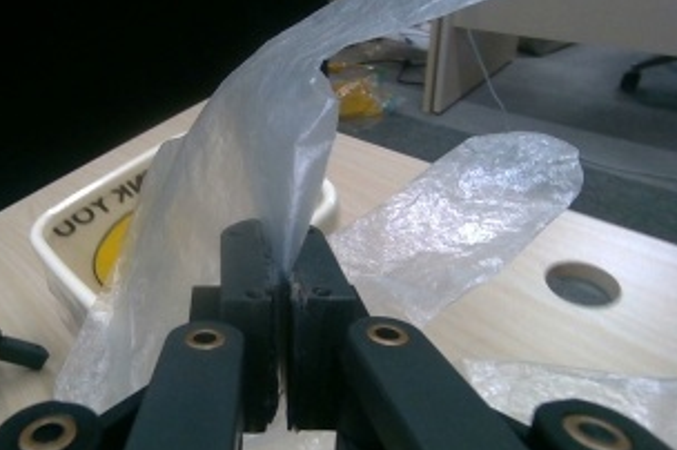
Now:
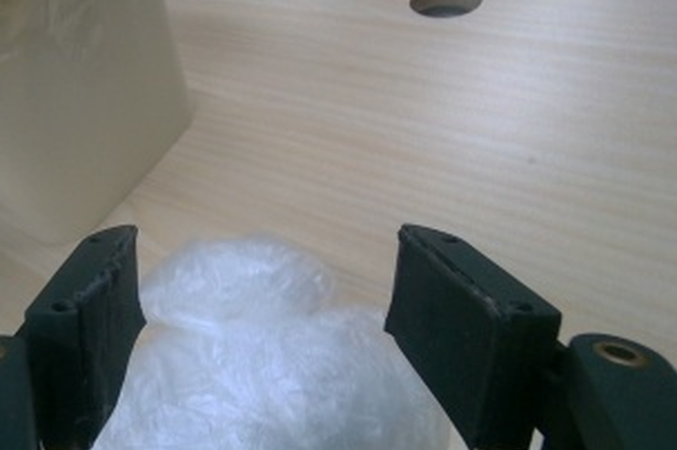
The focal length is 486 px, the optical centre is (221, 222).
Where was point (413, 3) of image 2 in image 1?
[548, 275]
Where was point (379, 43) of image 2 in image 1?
[511, 316]
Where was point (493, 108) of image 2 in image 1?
hidden
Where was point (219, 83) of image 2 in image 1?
hidden
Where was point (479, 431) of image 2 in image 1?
on the gripper
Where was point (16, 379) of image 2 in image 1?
on the gripper
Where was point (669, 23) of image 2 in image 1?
out of view
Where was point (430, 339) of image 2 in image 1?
on the gripper
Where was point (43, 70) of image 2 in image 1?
hidden
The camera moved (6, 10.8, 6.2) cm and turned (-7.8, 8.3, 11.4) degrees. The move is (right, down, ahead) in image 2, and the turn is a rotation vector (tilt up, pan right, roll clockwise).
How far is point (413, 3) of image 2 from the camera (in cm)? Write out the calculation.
In image 1: (548, 275)
Lens distortion: small
Without the rotation = (548, 275) rotated by (7.8, -8.3, -11.4) degrees = (453, 153)
Shift in y = 153 - 3 = 150 px
Pixels from centre = 153 - 222 = -69 px
Depth = (focal length * move down - pixels from centre * move ahead) / shift = (486 * 10.8 - (-69) * 6.2) / 150 = (5248.8 - (-427.8)) / 150 = 5676.6 / 150 = 37.8 cm
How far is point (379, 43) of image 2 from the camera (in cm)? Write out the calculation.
In image 1: (511, 316)
Lens distortion: small
Without the rotation = (511, 316) rotated by (7.8, -8.3, -11.4) degrees = (426, 197)
Shift in y = 197 - 43 = 154 px
Pixels from centre = 197 - 222 = -25 px
Depth = (focal length * move down - pixels from centre * move ahead) / shift = (486 * 10.8 - (-25) * 6.2) / 154 = (5248.8 - (-155)) / 154 = 5403.8 / 154 = 35.1 cm
